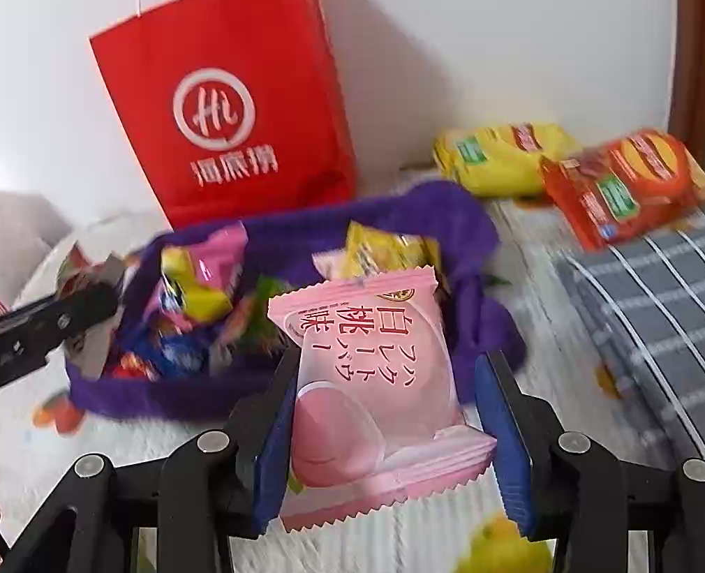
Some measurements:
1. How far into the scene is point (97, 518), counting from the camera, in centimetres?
Close to 5.7 cm.
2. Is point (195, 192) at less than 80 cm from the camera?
Yes.
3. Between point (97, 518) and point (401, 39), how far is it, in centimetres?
Looks like 50.7 cm.
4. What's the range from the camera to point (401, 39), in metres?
That's 0.435 m.
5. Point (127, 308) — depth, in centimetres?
Looks like 37.7 cm.
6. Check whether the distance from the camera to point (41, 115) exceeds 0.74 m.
No.
